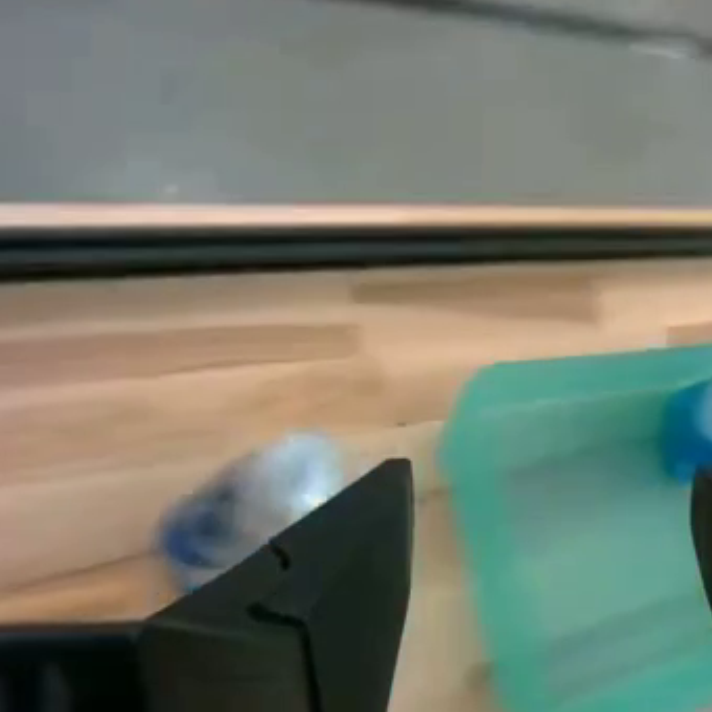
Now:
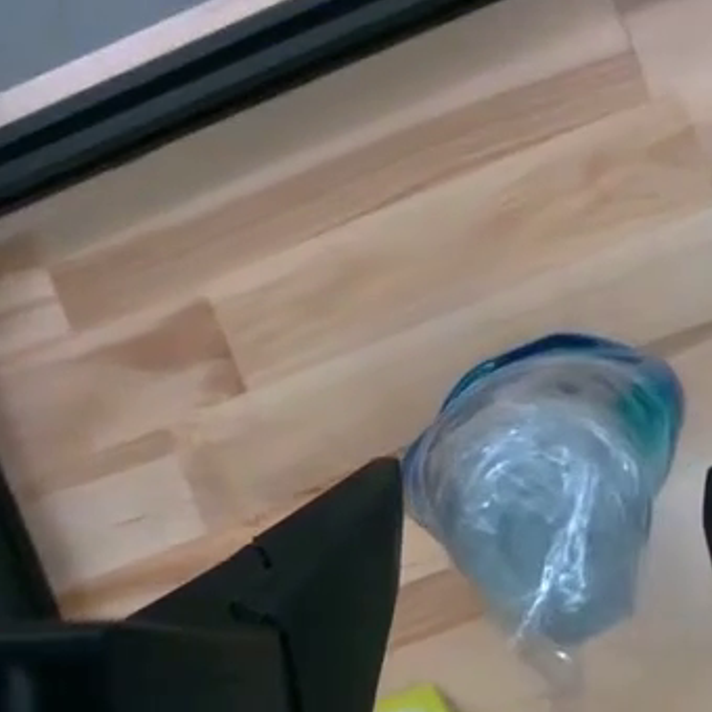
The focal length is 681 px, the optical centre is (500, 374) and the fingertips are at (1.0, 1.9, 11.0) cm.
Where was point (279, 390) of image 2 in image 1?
[14, 494]
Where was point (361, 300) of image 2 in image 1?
[117, 436]
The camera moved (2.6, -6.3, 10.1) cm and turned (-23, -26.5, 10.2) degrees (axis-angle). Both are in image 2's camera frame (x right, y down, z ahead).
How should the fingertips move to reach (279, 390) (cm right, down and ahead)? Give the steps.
Same point in image 1: (14, 494)
Lens distortion: small
Corrected for the turn = (14, 494) rotated by (23, 26.5, -10.2) degrees = (395, 261)
Disparity in y = 261 - 390 = -129 px
Pixels from centre = 261 - 374 = -113 px
Depth = (focal length * move down - pixels from centre * move ahead) / disparity = (681 * (-6.3) - (-113) * 10.1) / (-129) = (-4290.3 - (-1141.3)) / (-129) = -3149 / (-129) = 24.4 cm
Right of the camera = (x - centre x) * depth / focal length = (279 - 500) * 24.4 / 681 = -7.9 cm
Down from the camera = (y - centre y) * depth / focal length = (390 - 374) * 24.4 / 681 = 0.6 cm
From the fingertips = (right, down, depth) - fingertips = (-7.9, 0.6, 24.4) - (1.0, 1.9, 11.0) = (-8.9, -1.3, 13.4) cm
Between the fingers? no
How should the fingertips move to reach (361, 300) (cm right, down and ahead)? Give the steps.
Same point in image 1: (117, 436)
Lens distortion: small
Corrected for the turn = (117, 436) rotated by (23, 26.5, -10.2) degrees = (454, 197)
Disparity in y = 197 - 300 = -103 px
Pixels from centre = 197 - 374 = -177 px
Depth = (focal length * move down - pixels from centre * move ahead) / disparity = (681 * (-6.3) - (-177) * 10.1) / (-103) = (-4290.3 - (-1787.7)) / (-103) = -2502.6 / (-103) = 24.3 cm
Right of the camera = (x - centre x) * depth / focal length = (361 - 500) * 24.3 / 681 = -5.0 cm
Down from the camera = (y - centre y) * depth / focal length = (300 - 374) * 24.3 / 681 = -2.6 cm
From the fingertips = (right, down, depth) - fingertips = (-5.0, -2.6, 24.3) - (1.0, 1.9, 11.0) = (-6.0, -4.5, 13.3) cm
Between the fingers? no
